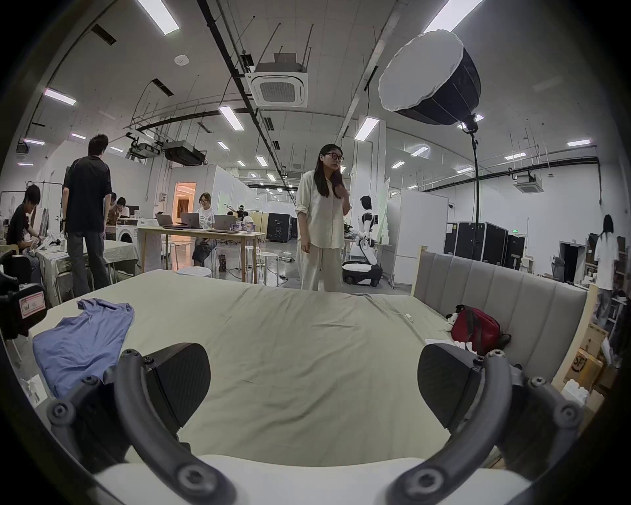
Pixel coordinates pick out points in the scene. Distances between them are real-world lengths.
measured distance the point at (x=174, y=140) to the point at (x=337, y=302) - 8.28 m
camera depth of the point at (x=337, y=302) - 1.05 m
the point at (x=173, y=194) / the point at (x=385, y=279) distance - 8.02 m
3D distance between the point at (x=411, y=171) and the point at (x=265, y=105) - 6.22 m
